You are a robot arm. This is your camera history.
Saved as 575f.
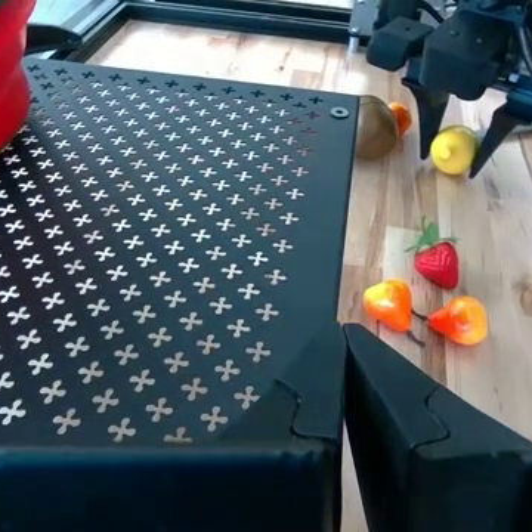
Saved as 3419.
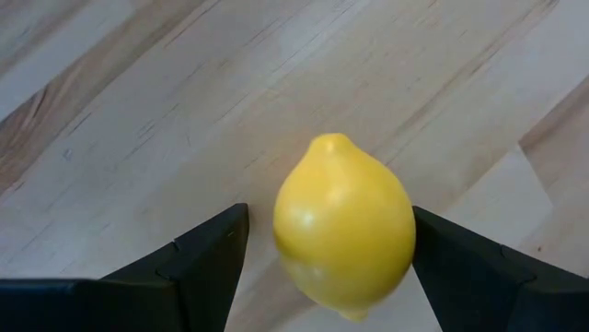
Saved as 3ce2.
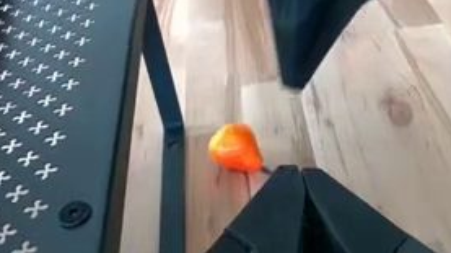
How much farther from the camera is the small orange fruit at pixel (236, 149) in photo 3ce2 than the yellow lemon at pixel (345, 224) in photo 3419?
25.7 centimeters.
